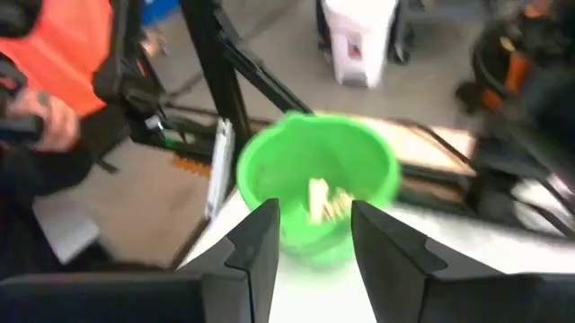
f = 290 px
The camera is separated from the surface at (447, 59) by 203 cm.
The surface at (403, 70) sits 200 cm from the camera.
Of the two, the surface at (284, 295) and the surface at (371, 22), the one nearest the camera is the surface at (284, 295).
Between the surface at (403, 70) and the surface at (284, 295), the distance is 201 cm.
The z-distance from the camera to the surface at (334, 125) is 34 cm.
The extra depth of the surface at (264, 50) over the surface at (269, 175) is 222 cm.
